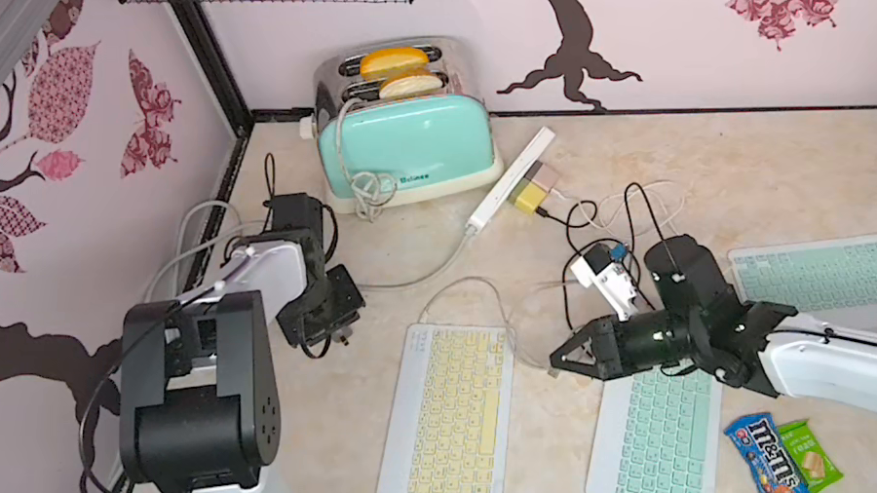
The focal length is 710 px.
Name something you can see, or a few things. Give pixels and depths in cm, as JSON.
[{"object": "yellow wireless keyboard", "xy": [445, 448], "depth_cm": 87.0}]
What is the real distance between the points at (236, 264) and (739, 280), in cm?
68.0
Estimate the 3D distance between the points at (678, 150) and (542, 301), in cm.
37.1
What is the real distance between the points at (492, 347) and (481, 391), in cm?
6.2
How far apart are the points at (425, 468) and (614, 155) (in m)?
0.57
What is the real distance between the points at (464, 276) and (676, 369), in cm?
38.4
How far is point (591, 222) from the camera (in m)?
1.07
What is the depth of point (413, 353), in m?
0.94
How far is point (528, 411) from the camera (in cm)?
90.0
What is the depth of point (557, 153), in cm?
117.2
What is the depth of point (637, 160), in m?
1.17
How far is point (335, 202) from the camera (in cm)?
108.5
